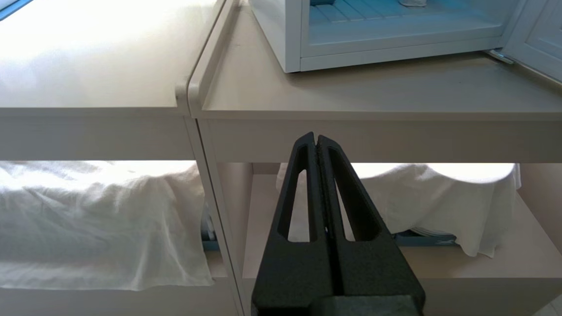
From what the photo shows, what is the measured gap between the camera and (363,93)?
0.444 metres

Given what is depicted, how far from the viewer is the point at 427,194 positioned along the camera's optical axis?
0.685m

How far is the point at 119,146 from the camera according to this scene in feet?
1.544

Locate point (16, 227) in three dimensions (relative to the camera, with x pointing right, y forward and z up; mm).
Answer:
(-625, 775, -164)

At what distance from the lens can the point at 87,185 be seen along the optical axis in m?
0.736

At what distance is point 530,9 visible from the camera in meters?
0.442

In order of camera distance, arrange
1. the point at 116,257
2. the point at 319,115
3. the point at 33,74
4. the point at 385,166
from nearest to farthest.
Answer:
the point at 319,115
the point at 33,74
the point at 385,166
the point at 116,257

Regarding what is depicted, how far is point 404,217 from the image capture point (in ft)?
2.388

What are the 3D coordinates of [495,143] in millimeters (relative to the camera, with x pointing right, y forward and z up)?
(308, 453, 20)

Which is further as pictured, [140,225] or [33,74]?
[140,225]

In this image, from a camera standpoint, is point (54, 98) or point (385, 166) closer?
point (54, 98)

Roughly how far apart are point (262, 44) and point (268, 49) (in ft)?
0.073

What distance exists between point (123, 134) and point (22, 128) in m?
0.136

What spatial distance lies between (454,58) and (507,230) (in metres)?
0.506

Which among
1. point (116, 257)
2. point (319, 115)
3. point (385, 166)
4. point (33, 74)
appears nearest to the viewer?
point (319, 115)

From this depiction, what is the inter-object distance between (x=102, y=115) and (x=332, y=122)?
0.999ft

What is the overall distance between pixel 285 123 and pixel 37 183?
660mm

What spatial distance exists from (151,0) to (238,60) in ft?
1.215

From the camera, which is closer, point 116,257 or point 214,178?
point 214,178

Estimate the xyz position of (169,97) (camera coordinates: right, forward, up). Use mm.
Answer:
(-150, 437, 82)

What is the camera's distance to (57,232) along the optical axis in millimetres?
762

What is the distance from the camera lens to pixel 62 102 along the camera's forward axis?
43.3 centimetres

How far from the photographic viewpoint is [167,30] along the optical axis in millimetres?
602
